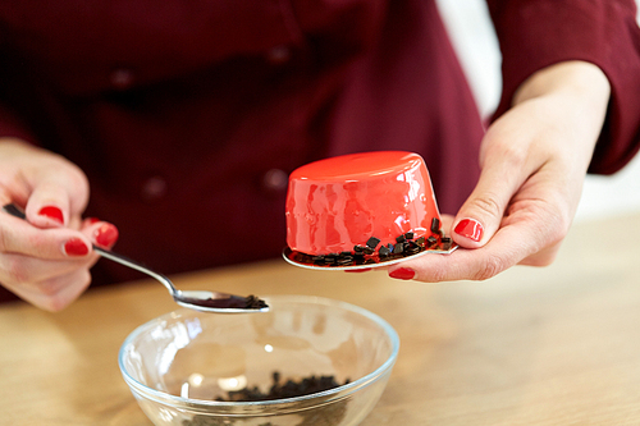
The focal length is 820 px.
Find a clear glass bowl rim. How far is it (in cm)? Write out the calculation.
Position in the image: (277, 402)
Edge pixels: (128, 384), (397, 353)
Size in the image = sqrt((397 - 128)^2 + (384 - 353)^2) = 271 px
Real size ≈ 12.9 cm
Distance from the camera = focal length * real size / size in the image = 820 * 12.9 / 271 = 39.0 cm
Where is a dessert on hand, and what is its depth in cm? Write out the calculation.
Position in the image: (362, 211)
Edge pixels: (287, 218), (437, 205)
Size in the image = sqrt((437 - 287)^2 + (218 - 205)^2) = 151 px
Real size ≈ 7.9 cm
Distance from the camera = focal length * real size / size in the image = 820 * 7.9 / 151 = 42.9 cm
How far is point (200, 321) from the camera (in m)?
0.499
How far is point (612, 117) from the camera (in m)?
0.534
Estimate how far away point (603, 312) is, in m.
0.554
